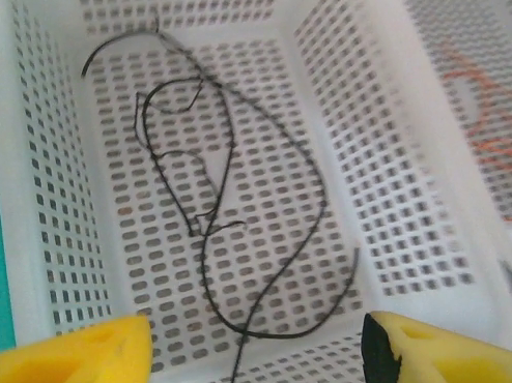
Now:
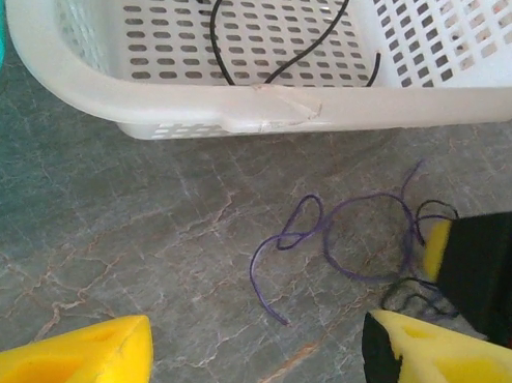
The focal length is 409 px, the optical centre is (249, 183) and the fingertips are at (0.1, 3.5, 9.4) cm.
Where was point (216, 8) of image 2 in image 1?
[206, 238]
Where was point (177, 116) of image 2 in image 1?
out of view
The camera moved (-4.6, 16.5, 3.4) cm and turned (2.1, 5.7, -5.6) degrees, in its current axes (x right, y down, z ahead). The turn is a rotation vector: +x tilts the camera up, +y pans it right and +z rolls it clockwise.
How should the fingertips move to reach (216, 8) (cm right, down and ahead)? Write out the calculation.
Same point in image 1: (206, 238)
Lens distortion: small
Without the rotation = (206, 238) rotated by (-2.1, -5.7, 5.6) degrees = (158, 248)
Parallax in y = 248 - 8 = 240 px
Pixels from centre = 248 - 183 = 65 px
Depth = (focal length * move down - pixels from centre * move ahead) / parallax = (409 * 16.5 - 65 * 3.4) / 240 = (6748.5 - 221) / 240 = 6527.5 / 240 = 27.2 cm
Right of the camera = (x - centre x) * depth / focal length = (216 - 249) * 27.2 / 409 = -2.2 cm
Down from the camera = (y - centre y) * depth / focal length = (8 - 183) * 27.2 / 409 = -11.6 cm
Offset = (right, down, depth) - fingertips = (-2.2, -11.6, 27.2) - (0.1, 3.5, 9.4) = (-2.3, -15.1, 17.8) cm
Would closing now pinch that exact spot? no
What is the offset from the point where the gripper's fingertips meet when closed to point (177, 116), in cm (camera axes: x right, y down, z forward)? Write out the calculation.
Same point in image 1: out of view, so can't triangulate
Depth ~ 12.8 cm
Right of the camera = (x - centre x) * depth / focal length = (177 - 249) * 12.8 / 409 = -2.3 cm
Down from the camera = (y - centre y) * depth / focal length = (116 - 183) * 12.8 / 409 = -2.1 cm
Offset = (right, down, depth) - fingertips = (-2.3, -2.1, 12.8) - (0.1, 3.5, 9.4) = (-2.4, -5.6, 3.4) cm
Would closing now pinch that exact spot? no
